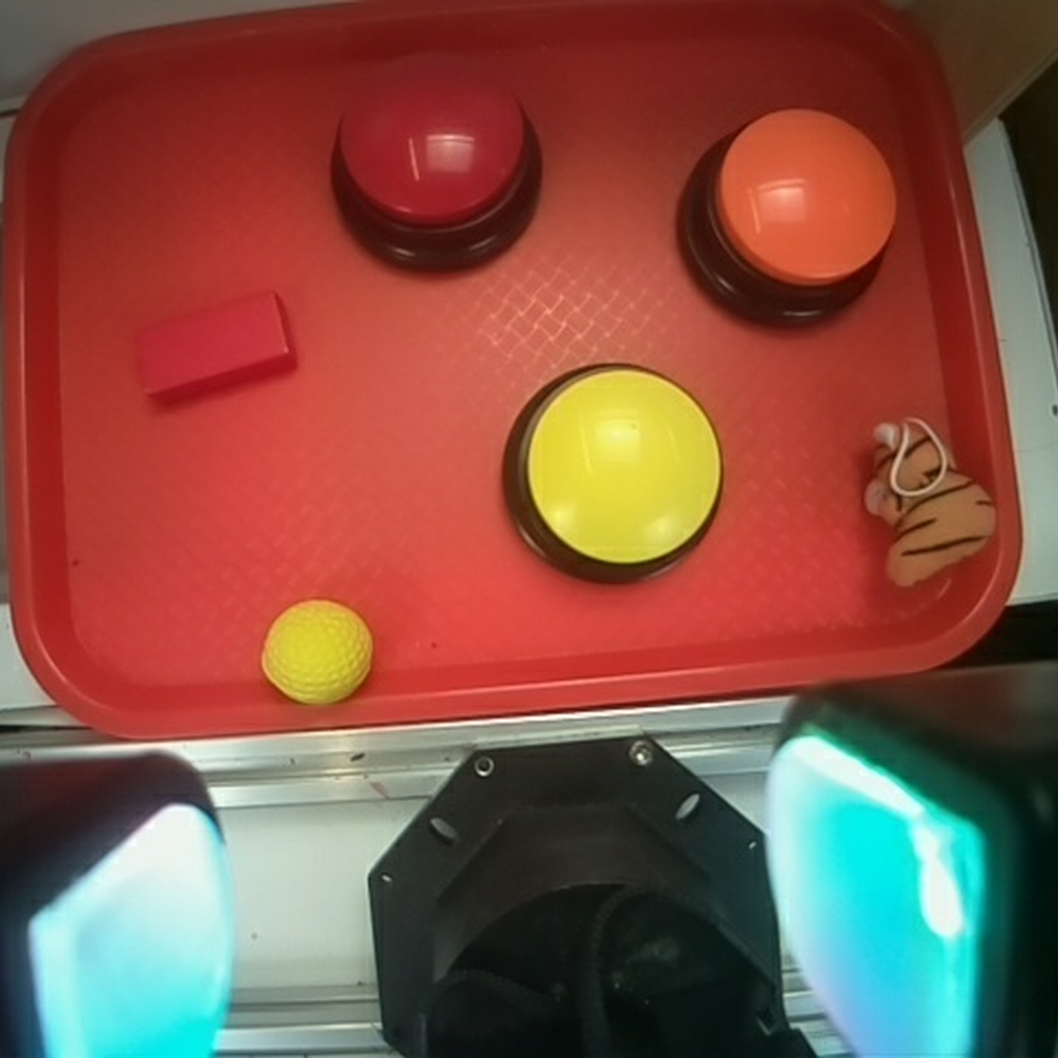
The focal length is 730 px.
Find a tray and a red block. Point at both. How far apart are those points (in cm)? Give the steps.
Tray: pixel (168, 192), depth ≈ 29.3 cm
Red block: pixel (230, 342), depth ≈ 27.9 cm
Gap in the image plane ≈ 7.6 cm
Depth gap = 29.3 − 27.9 = 1.4 cm
Distance = √(gap in the image plane² + depth gap²) = √(7.6² + 1.4²) = 7.7 cm
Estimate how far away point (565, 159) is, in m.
0.296
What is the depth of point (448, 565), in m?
0.286
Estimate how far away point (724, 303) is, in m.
0.291
